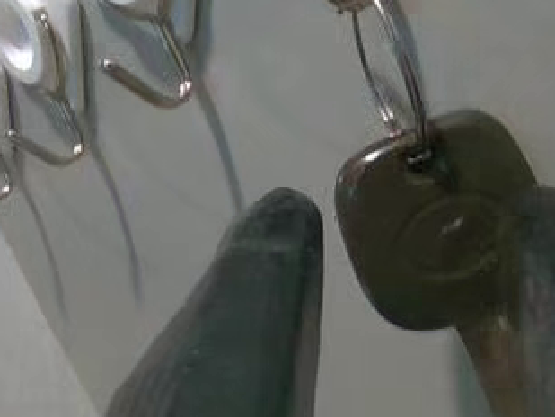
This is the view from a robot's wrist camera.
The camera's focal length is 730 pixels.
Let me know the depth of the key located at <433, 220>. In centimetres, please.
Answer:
11.4 cm.
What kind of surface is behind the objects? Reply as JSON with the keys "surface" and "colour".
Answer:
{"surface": "plain flat surface", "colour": "grey"}
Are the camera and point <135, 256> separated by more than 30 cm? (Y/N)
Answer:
N.
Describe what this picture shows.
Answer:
A key with a dark head hangs from a metal ring between the dark fingertips of a gripper, with shiny metal hooks on a pale surface at the upper left.
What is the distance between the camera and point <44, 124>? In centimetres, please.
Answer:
22.7 cm.
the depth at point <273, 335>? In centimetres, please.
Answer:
6.7 cm.
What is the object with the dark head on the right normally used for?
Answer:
Opening or starting a lock
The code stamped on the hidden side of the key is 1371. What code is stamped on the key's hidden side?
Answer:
1371
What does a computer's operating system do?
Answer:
It manages the computer's hardware and lets other programs run.
